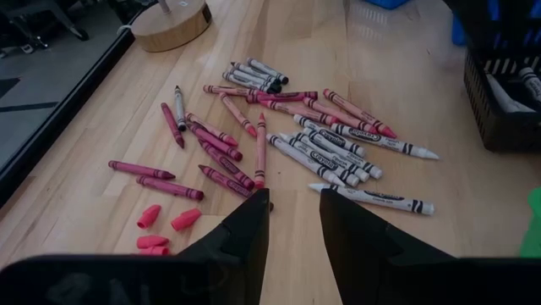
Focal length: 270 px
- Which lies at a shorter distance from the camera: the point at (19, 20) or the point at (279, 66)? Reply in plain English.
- Between the point at (19, 20) and the point at (279, 66), the one that comes first in depth is the point at (279, 66).
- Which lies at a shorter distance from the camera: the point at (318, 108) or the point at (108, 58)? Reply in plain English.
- Between the point at (318, 108) and the point at (108, 58), the one that comes first in depth is the point at (318, 108).
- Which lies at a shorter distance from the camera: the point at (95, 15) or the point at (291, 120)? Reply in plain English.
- Between the point at (95, 15) and the point at (291, 120), the one that comes first in depth is the point at (291, 120).
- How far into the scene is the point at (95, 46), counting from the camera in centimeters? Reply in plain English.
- The point at (95, 46) appears at a camera distance of 262cm.
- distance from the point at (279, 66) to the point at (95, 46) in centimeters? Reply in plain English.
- From the point at (279, 66) to the point at (95, 46) it is 299cm.
